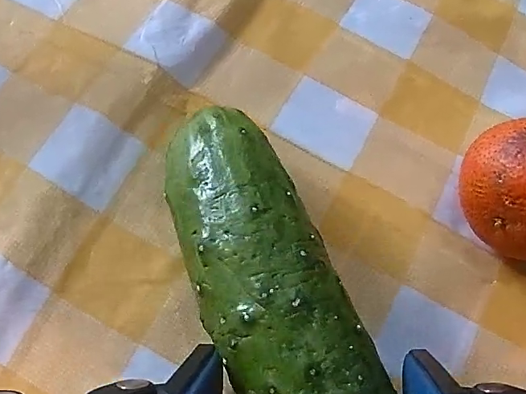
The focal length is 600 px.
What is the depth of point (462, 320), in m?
0.189
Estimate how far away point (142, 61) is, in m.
0.200
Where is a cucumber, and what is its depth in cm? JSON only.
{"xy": [304, 369], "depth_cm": 13.1}
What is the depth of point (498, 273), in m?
0.198
